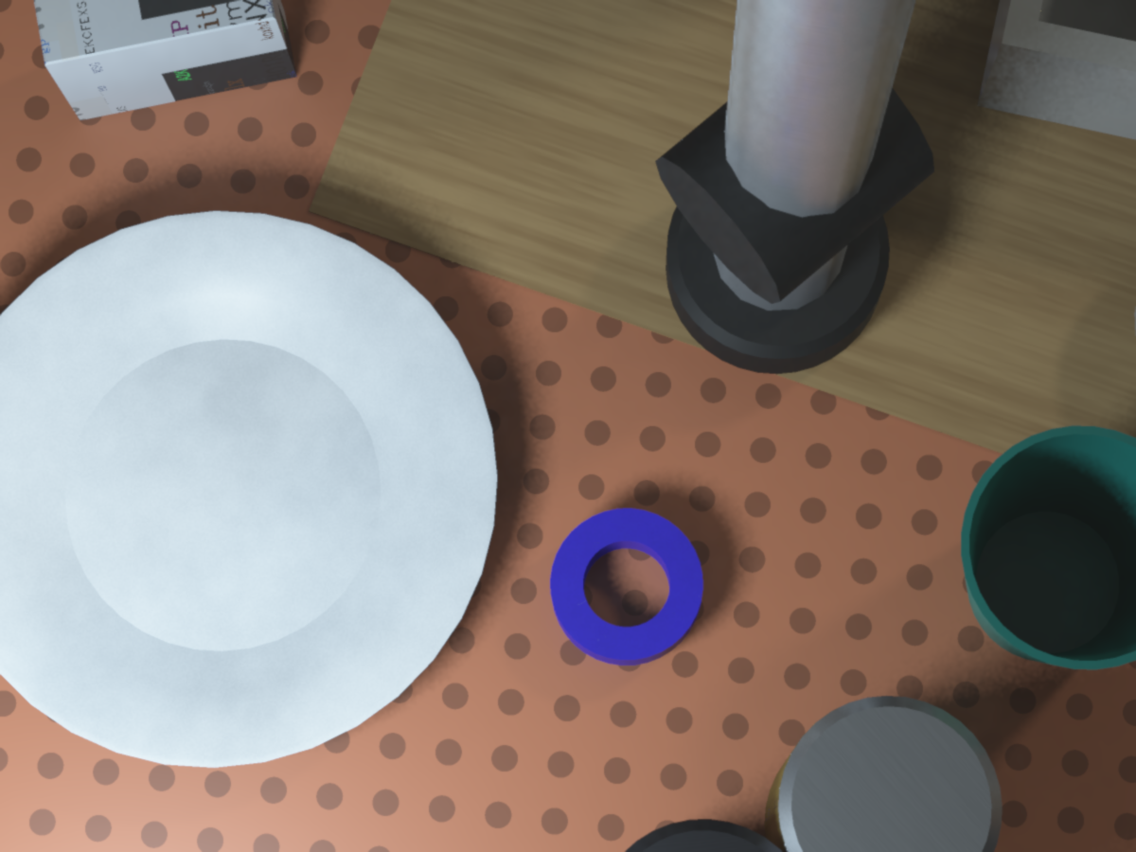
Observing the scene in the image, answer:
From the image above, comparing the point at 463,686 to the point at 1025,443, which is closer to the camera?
the point at 1025,443

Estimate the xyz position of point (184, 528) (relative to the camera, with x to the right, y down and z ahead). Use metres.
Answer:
(-0.144, 0.039, 1.083)

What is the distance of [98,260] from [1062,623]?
15.12 inches

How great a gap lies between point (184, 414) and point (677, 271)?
0.638ft

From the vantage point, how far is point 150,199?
111.2 cm

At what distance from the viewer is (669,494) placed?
1.086m

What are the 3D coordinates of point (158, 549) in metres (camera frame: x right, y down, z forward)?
(-0.153, 0.046, 1.082)

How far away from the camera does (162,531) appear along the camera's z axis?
42.64 inches

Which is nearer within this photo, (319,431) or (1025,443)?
(1025,443)

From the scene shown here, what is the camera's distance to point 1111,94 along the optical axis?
106.3 centimetres

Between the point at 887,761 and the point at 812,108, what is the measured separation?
246 mm

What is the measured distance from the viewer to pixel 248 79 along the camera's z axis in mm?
1111

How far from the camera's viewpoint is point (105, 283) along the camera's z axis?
3.566 feet

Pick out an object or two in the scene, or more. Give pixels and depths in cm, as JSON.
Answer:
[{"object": "plate", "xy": [232, 488], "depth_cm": 108.6}]

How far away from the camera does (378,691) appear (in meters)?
1.051

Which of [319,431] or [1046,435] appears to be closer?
[1046,435]

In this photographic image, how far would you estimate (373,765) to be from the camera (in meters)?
1.069

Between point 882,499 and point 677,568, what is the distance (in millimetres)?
85
